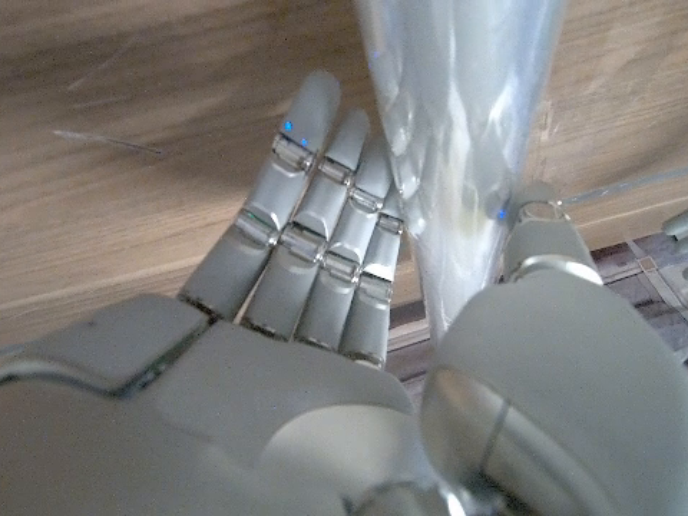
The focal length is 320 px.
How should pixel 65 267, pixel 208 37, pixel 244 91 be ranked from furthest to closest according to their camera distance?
pixel 65 267 → pixel 244 91 → pixel 208 37

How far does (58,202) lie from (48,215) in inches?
0.55

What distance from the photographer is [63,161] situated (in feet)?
0.476

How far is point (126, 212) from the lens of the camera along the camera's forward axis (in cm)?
18.5

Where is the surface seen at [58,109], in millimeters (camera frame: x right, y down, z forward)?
(-107, -51, 124)

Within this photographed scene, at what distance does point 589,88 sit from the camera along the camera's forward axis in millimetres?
186

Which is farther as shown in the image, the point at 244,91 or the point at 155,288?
the point at 155,288

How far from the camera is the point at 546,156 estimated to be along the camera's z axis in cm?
24.3

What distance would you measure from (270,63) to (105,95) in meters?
0.062

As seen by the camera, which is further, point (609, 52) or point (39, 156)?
point (609, 52)

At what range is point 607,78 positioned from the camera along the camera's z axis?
0.594 ft

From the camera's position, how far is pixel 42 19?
99 mm

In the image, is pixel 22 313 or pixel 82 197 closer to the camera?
pixel 82 197

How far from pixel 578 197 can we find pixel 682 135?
85 mm

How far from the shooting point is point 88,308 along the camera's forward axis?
0.286 metres

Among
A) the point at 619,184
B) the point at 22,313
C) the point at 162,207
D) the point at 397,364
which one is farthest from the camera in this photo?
the point at 397,364

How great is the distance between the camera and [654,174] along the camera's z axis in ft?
1.075

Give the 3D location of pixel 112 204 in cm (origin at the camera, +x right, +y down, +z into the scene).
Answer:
(-12.4, -2.6, 17.6)

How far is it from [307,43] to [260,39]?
18 millimetres

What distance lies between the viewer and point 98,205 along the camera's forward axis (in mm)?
175

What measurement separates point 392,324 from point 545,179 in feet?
1.130

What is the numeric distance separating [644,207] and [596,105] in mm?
325

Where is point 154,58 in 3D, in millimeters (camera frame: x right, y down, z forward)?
(-67, -65, 116)
